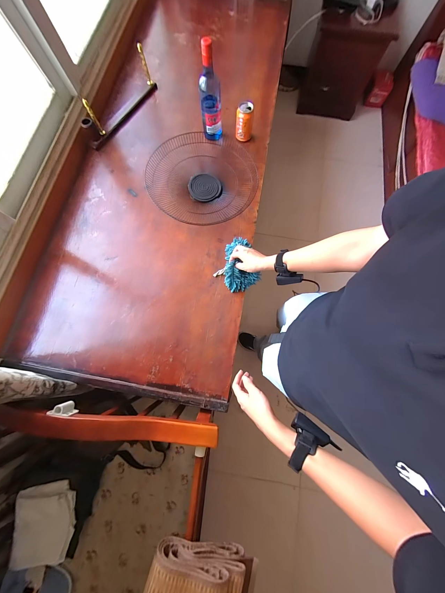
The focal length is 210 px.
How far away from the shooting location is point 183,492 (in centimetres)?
87.1

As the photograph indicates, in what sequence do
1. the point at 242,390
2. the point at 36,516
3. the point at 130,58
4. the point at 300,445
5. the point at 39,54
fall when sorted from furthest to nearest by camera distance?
the point at 130,58
the point at 36,516
the point at 39,54
the point at 242,390
the point at 300,445

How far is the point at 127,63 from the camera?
0.920 metres

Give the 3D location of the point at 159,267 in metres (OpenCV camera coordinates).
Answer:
(-0.219, -0.106, 0.751)

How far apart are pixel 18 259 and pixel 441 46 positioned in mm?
2822

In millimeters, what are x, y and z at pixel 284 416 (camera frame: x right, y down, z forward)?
(365, 691, 1239)

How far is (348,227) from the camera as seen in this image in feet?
6.854

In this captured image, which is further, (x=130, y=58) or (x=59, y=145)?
(x=130, y=58)

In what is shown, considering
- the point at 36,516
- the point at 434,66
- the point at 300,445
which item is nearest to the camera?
the point at 300,445

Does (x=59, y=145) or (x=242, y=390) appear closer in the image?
(x=242, y=390)

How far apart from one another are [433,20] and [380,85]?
0.377 metres

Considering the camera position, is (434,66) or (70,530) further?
(434,66)

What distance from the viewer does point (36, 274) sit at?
78.4 cm

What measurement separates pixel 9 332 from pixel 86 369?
311mm

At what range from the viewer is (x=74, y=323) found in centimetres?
71.9

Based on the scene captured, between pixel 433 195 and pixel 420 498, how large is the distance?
0.943 ft

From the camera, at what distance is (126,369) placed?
68.2 cm

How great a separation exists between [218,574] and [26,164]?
4.042 feet

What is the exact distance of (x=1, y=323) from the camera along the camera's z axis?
721 millimetres

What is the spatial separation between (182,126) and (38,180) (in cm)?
61.8

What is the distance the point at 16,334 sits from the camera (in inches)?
28.85

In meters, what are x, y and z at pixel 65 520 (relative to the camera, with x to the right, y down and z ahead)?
(-0.557, 0.799, 0.794)

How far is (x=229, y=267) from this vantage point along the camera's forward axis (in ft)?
2.251
